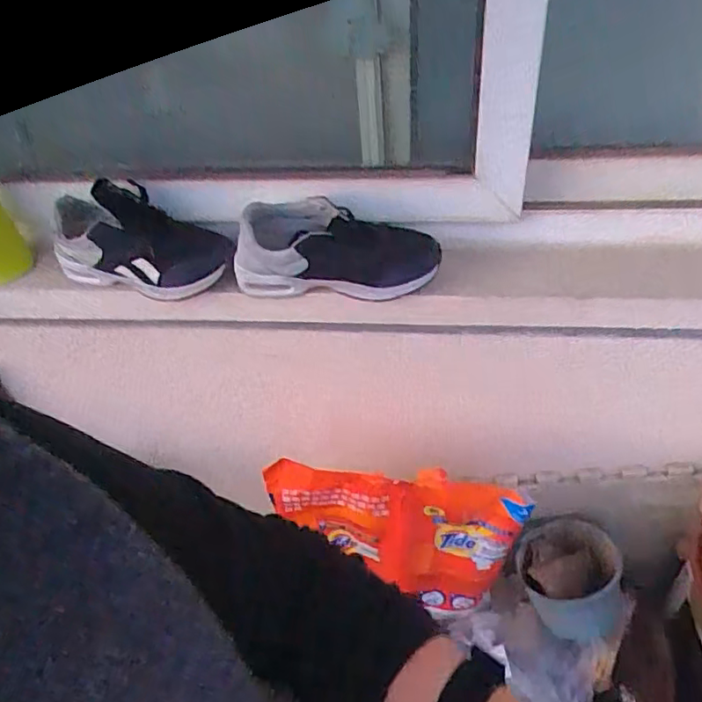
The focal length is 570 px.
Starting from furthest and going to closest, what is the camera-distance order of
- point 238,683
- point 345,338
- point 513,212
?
point 345,338, point 513,212, point 238,683

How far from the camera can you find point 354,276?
2.151 feet

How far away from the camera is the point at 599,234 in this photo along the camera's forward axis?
2.186ft

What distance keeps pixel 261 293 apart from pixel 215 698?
517 millimetres

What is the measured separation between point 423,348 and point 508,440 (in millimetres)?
218

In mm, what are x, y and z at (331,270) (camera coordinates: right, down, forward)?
(-23, -92, 654)

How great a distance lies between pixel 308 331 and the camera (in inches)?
29.65

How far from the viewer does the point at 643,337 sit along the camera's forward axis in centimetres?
67.7

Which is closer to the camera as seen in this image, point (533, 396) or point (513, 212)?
point (513, 212)

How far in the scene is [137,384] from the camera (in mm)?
833

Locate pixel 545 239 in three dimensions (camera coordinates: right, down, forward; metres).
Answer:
(0.231, -0.132, 0.684)

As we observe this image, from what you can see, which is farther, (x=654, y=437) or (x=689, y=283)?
(x=654, y=437)

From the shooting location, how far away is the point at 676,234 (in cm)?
65.6

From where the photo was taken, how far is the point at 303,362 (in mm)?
790

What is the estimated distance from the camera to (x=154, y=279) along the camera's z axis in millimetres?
702

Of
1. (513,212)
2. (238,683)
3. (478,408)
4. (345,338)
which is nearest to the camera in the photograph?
(238,683)

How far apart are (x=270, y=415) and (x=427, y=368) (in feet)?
0.782

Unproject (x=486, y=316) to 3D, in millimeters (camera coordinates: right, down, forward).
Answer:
(160, -41, 680)

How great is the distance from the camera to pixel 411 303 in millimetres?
685

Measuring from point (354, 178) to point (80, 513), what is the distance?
0.562m

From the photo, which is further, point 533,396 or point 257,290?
point 533,396

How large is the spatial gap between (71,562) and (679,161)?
712mm

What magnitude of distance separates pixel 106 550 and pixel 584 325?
0.592 metres
